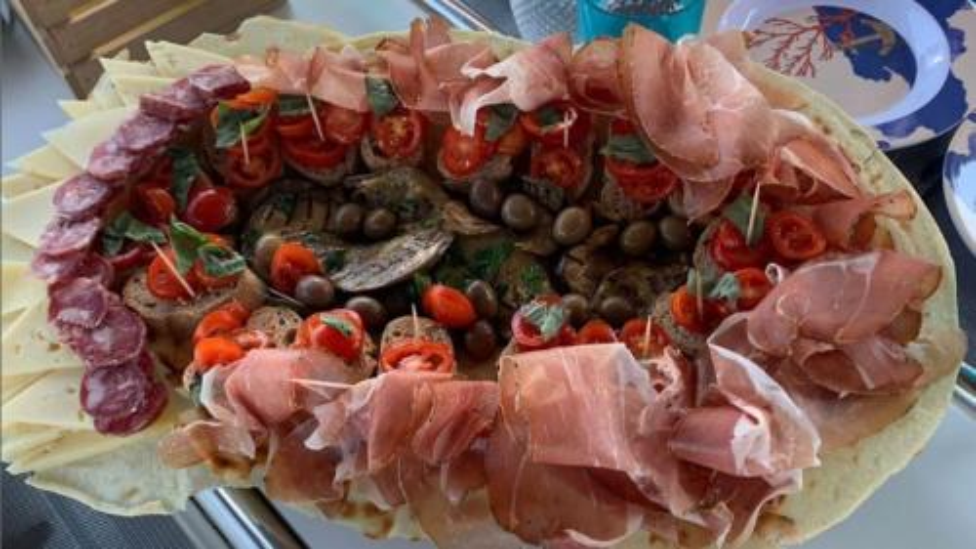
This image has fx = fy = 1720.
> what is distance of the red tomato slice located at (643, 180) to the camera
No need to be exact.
1.02 meters
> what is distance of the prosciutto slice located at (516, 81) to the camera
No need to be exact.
1.01 meters
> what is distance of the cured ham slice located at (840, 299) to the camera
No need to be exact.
0.93 meters
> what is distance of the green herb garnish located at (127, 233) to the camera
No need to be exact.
1.03 meters
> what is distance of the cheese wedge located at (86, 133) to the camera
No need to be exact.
1.06 meters
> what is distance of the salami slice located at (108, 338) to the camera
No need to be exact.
0.98 meters
